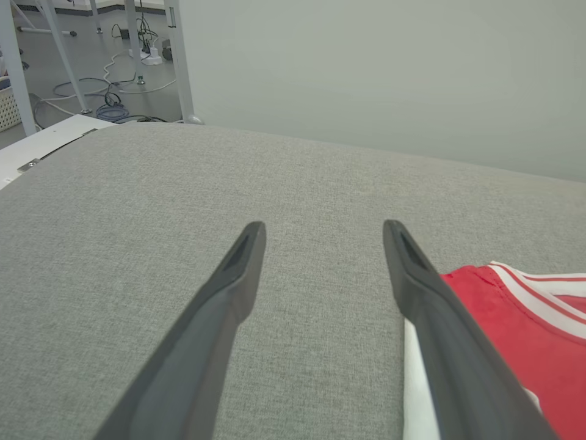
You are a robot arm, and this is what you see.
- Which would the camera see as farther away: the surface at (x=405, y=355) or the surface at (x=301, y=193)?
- The surface at (x=301, y=193).
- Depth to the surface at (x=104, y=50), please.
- 68 inches.
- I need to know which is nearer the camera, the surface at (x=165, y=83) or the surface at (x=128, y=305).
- The surface at (x=128, y=305).
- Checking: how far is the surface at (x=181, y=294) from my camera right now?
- 8 inches.
